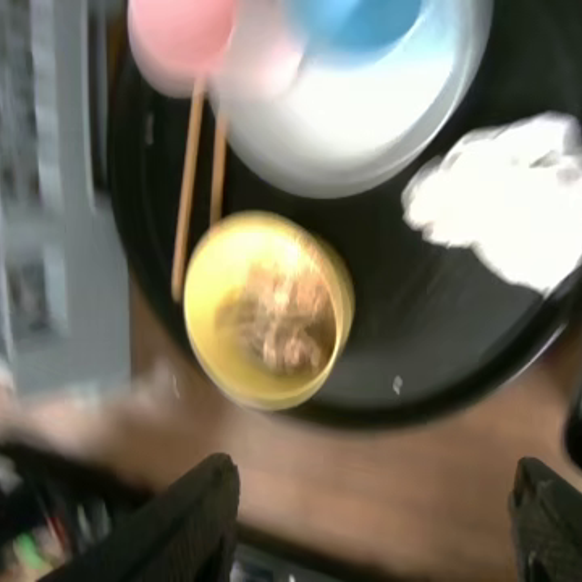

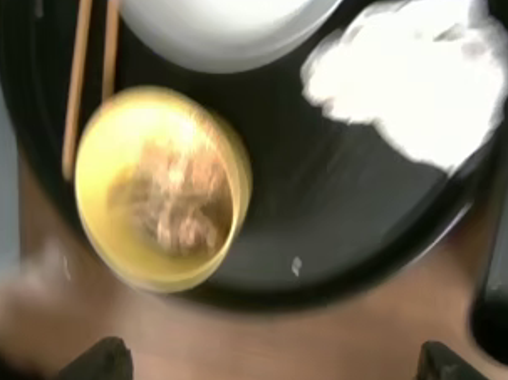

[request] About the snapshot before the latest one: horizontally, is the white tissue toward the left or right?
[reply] right
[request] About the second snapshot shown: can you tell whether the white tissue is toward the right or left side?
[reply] right
